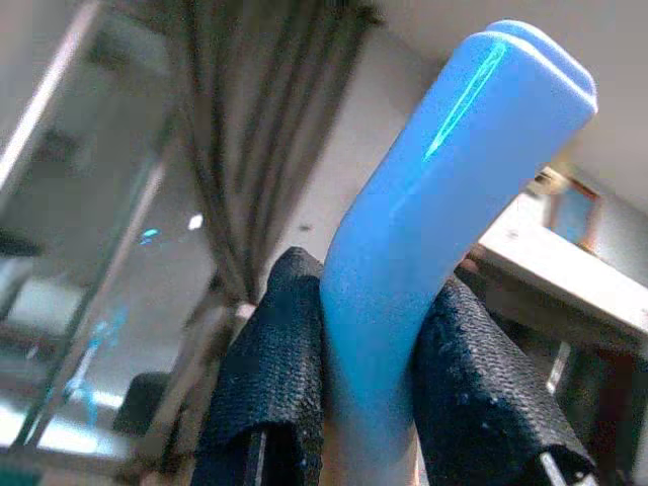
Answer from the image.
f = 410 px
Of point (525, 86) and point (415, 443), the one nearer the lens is point (525, 86).
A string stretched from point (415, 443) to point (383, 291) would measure 3.8 centimetres.
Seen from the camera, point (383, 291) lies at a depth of 6.9 centimetres.
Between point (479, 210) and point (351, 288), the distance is 2.5 centimetres.
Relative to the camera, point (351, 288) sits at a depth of 7.0 centimetres.
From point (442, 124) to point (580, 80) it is 2.7 centimetres.
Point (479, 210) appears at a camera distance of 6.9 centimetres.
